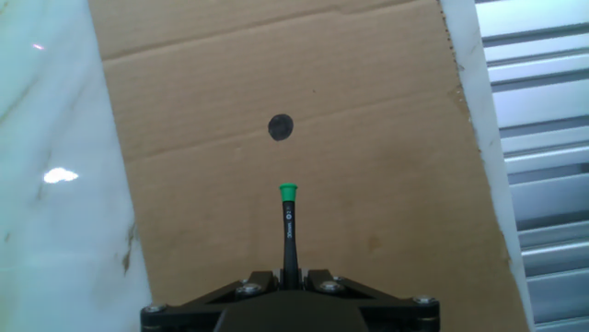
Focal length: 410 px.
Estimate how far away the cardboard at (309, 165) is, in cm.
34.2
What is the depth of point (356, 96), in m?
0.349
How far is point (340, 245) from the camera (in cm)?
34.1
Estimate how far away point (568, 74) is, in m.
0.360
